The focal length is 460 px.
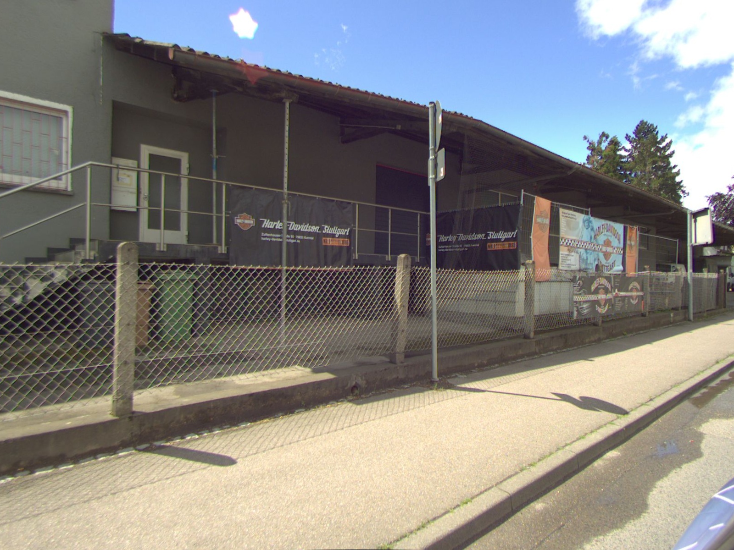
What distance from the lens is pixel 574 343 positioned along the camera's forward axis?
853 cm

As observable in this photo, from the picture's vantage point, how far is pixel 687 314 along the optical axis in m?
13.8

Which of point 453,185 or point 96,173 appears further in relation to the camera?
point 453,185

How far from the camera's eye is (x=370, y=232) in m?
12.2

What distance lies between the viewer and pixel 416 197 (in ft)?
45.6

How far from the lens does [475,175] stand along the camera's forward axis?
15375 mm

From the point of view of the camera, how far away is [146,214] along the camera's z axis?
10285 millimetres

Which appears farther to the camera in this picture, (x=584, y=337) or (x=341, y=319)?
(x=341, y=319)

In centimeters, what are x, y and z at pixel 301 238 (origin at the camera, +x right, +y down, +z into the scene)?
(-126, -68, 868)

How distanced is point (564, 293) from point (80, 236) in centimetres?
1006

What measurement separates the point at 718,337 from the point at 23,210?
13796mm

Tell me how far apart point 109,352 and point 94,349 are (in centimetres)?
34

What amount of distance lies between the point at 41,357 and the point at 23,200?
2.94 metres

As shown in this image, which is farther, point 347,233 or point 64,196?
point 347,233

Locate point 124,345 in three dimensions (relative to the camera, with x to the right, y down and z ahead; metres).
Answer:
(-3.44, 0.97, 6.44)

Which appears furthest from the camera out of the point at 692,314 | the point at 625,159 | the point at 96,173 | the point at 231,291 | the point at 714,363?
the point at 625,159

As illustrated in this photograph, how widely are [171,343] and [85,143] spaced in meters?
3.82

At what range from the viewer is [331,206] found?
923 centimetres

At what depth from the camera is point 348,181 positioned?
11682mm

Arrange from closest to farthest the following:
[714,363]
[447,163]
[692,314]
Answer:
[447,163] < [714,363] < [692,314]

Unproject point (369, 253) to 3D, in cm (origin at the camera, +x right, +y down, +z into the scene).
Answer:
(4, -45, 993)

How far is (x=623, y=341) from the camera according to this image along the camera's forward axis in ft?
30.0

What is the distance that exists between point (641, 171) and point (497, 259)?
7916cm
